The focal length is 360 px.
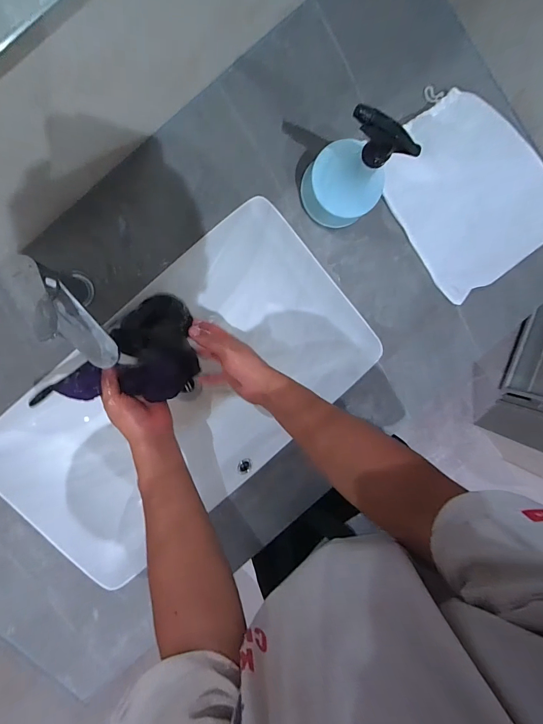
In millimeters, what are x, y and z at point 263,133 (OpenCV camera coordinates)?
(-15, -337, 523)

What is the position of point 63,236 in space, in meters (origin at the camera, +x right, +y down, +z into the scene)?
(-0.302, -0.182, 0.490)

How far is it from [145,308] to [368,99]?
461 mm

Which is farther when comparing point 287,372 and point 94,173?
point 287,372

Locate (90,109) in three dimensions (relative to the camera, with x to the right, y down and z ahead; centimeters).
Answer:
(-19.4, -27.0, 36.3)

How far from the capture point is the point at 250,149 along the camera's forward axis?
1.716 ft

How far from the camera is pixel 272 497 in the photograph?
0.59 meters

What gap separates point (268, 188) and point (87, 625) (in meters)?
0.76

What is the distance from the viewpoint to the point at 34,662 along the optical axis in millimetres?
547

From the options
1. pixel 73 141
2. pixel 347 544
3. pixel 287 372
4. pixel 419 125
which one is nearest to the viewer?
pixel 73 141

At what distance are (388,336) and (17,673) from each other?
78.6 centimetres

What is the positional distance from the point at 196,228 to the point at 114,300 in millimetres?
163

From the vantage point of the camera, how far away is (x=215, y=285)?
2.126 ft

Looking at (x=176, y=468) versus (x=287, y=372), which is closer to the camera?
(x=176, y=468)

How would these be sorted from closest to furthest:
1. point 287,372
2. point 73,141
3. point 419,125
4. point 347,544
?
point 73,141
point 347,544
point 419,125
point 287,372

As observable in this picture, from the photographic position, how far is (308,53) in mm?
517

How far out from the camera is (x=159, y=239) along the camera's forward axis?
0.52 metres

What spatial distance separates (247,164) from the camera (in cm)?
52.8

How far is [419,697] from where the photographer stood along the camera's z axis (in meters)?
0.24

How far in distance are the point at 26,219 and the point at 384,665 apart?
1.930 ft

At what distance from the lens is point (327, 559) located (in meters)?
0.44

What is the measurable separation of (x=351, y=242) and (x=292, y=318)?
0.17m
